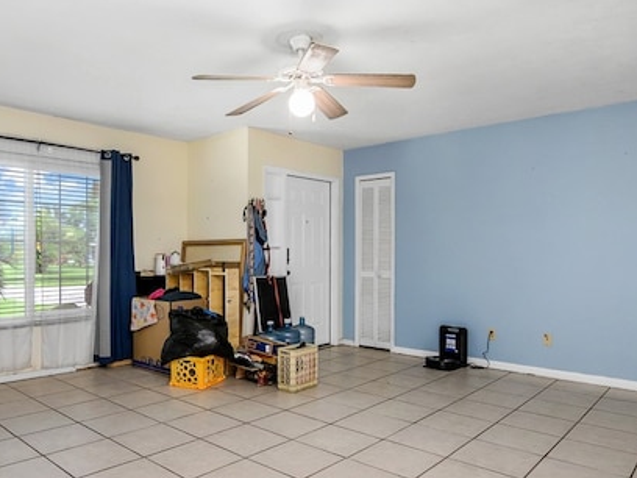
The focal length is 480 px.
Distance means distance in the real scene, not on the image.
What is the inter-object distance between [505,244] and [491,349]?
115cm

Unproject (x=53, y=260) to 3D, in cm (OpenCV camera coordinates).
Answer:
(-270, 21, 462)

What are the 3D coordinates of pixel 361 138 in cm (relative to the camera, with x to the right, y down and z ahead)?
(49, -122, 599)

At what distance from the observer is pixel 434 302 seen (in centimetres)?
591

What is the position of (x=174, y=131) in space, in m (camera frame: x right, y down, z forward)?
(-1.69, -1.24, 5.44)

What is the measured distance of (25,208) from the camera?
4.41m

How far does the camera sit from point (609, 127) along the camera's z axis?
492 cm

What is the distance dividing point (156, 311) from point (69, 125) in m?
2.17

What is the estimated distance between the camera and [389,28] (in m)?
3.11

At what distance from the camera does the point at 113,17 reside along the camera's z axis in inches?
110

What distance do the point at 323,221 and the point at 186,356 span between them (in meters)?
2.83

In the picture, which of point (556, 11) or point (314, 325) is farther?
point (314, 325)

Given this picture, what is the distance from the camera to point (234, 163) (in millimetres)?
5483

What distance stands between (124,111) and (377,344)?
416 cm

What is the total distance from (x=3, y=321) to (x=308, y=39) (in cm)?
374

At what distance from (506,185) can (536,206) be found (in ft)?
1.25

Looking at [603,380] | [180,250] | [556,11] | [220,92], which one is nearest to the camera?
[556,11]

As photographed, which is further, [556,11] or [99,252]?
[99,252]

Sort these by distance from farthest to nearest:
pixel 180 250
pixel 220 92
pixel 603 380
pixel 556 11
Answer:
pixel 180 250 > pixel 603 380 > pixel 220 92 > pixel 556 11

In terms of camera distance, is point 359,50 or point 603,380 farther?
point 603,380

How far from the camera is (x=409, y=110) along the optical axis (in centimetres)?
488

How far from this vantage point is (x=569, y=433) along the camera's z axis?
11.8ft

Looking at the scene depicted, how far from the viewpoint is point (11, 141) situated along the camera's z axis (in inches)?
169
